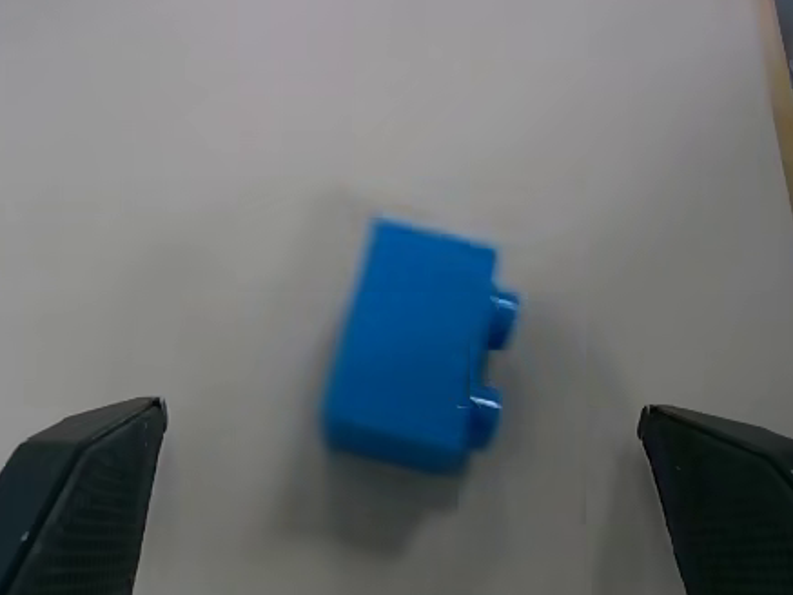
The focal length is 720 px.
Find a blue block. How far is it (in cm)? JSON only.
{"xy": [409, 398], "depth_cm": 10.2}
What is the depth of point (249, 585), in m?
0.108
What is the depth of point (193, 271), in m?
0.129
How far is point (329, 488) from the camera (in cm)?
11.3
